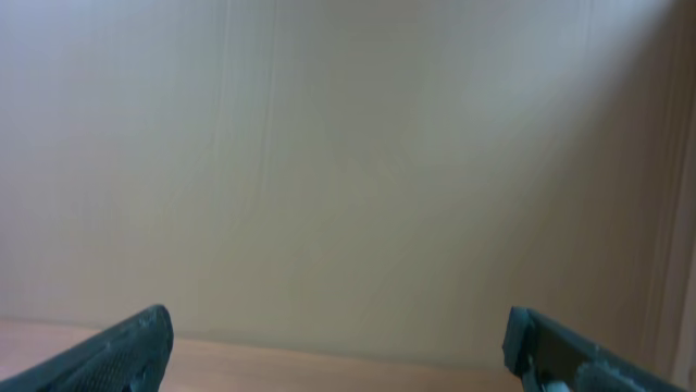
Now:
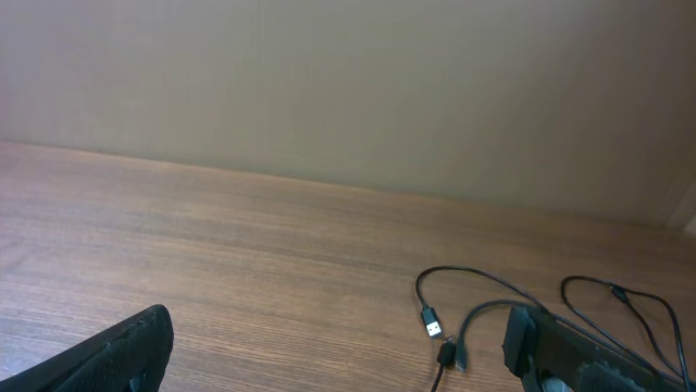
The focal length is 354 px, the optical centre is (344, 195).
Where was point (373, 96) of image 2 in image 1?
[355, 272]
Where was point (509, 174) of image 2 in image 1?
[488, 338]
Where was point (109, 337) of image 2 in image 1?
on the gripper
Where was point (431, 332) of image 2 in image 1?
out of view
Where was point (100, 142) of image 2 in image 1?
[98, 318]
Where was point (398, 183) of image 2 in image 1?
[384, 351]
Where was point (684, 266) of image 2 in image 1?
out of view
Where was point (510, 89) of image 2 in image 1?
[474, 262]
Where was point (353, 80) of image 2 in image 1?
[337, 258]
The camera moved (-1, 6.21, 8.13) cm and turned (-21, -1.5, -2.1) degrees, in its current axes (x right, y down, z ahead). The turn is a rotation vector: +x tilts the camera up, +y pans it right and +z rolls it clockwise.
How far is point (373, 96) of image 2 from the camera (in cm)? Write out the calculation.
Match in image 1: (355, 272)
Lens distortion: small
Without the rotation = (355, 272) rotated by (21, 1.5, 2.1) degrees = (364, 141)
Shift in y = 141 - 96 = 45 px
Pixels from centre = 141 - 195 = -54 px
Depth = (focal length · move down - pixels from centre · move ahead) / shift = (354 · 6.21 - (-54) · 8.13) / 45 = (2198.34 - (-439.02)) / 45 = 2637.36 / 45 = 58.6 cm
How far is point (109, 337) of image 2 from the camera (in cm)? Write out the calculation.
Match in image 1: it moves with the camera, so can't triangulate
Depth ≈ 7.2 cm
